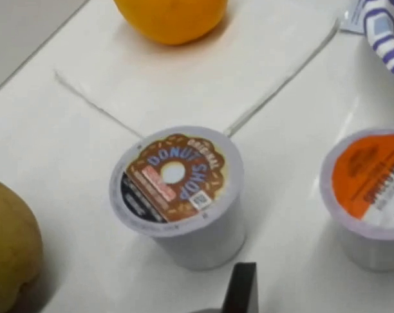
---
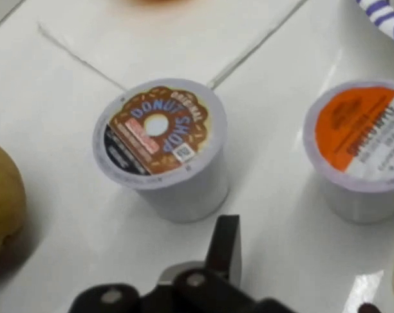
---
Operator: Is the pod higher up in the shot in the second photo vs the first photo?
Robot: yes
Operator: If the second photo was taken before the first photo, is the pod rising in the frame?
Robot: no
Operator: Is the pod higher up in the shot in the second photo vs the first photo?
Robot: yes
